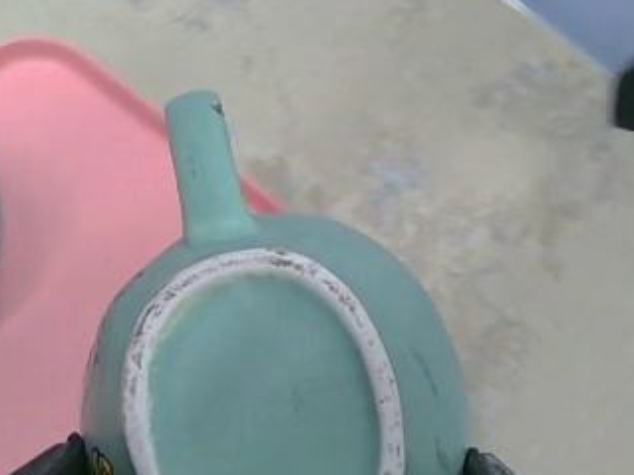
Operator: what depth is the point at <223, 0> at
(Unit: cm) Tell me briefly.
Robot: Close to 52.3 cm.
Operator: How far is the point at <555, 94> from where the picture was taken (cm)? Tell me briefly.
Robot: Maybe 58.5 cm.
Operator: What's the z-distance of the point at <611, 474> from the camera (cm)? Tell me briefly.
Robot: Somewhere near 42.8 cm.
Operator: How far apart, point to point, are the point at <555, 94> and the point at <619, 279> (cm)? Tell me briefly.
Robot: Just about 15.4 cm.
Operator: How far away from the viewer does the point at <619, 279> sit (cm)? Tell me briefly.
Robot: It's 51.0 cm away.
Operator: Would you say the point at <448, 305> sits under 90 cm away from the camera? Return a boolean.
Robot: true
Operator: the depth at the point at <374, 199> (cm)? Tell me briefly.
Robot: Maybe 47.6 cm.
